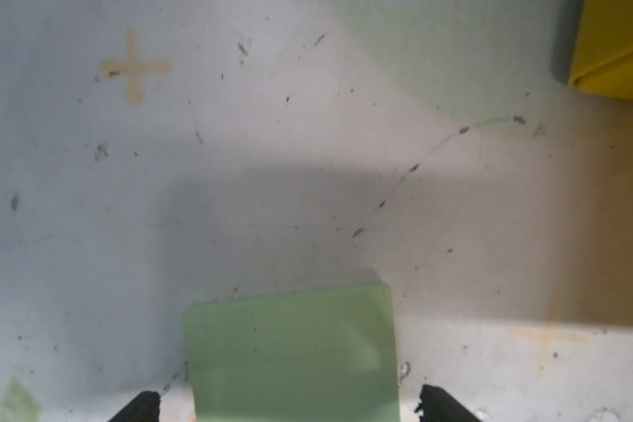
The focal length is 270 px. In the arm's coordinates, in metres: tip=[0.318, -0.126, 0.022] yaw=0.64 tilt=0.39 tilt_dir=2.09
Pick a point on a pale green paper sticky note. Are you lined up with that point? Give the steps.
Pale green paper sticky note: at (291, 360)
Spot straight below the gripper: (288, 373)
Offset right in the picture ≈ 0.001 m
Offset up in the picture ≈ 0.004 m
Picture right, in the arm's axes = (cos(yaw), sin(yaw)) = (cos(0.64), sin(0.64)) = (0.802, 0.597)
Picture up, in the arm's axes = (-sin(yaw), cos(yaw)) = (-0.597, 0.802)
Move = offset right × picture right + offset up × picture up = 0.001 × (0.802, 0.597) + 0.004 × (-0.597, 0.802) = (-0.002, 0.004) m
Goal = tip + move = (0.318, -0.126) + (-0.002, 0.004) = (0.316, -0.122) m
Distance to move = √((-0.002)² + 0.004²) = 0.004 m
Lined up (within 0.02 m)? 0.004 < 0.02, so yes
